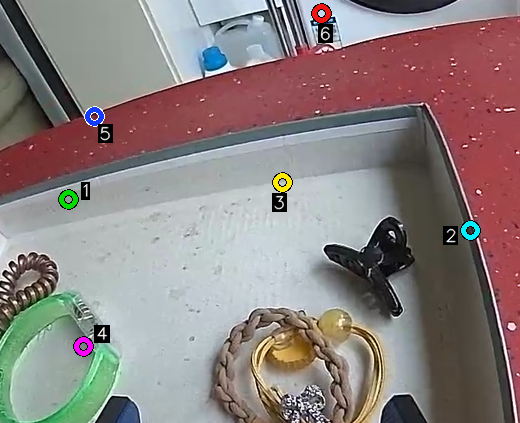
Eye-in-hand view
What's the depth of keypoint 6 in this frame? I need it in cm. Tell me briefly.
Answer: 114.4cm.
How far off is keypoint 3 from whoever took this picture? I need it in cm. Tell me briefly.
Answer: Somewhere near 25.7cm.
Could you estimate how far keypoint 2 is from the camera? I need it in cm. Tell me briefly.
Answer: Keypoint 2 sits about 16.1cm away.
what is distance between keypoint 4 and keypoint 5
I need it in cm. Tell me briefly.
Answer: Close to 24.9cm.
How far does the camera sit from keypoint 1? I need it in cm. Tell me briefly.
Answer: Looks like 28.0cm.
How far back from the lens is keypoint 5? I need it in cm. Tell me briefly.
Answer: About 40.3cm.
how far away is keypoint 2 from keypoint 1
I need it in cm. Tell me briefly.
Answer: Around 22.8cm.
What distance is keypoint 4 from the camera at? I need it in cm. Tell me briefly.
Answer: About 21.4cm.
